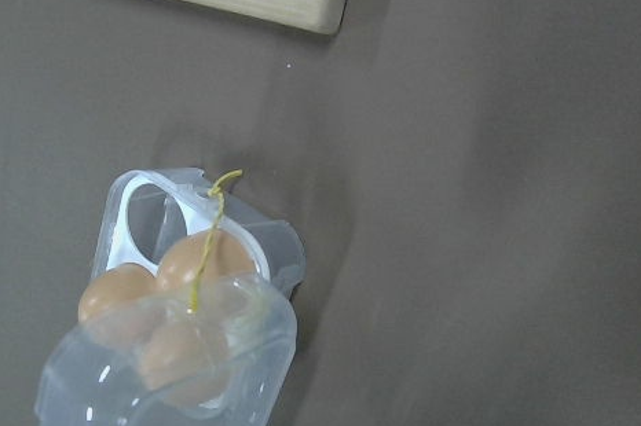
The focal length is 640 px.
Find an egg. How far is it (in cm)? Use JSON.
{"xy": [178, 352], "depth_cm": 19.8}
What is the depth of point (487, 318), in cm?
25.2
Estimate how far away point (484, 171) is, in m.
0.243
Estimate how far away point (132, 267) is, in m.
0.327
